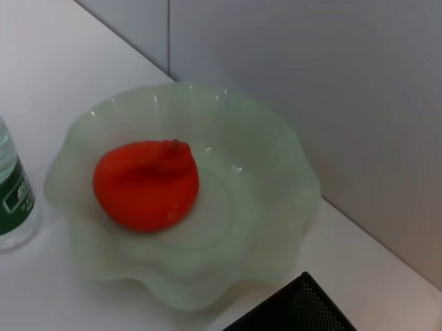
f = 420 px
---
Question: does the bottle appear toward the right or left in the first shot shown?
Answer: left

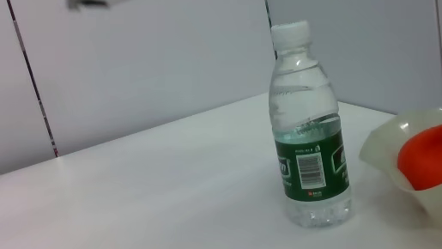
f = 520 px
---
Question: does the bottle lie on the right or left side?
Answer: right

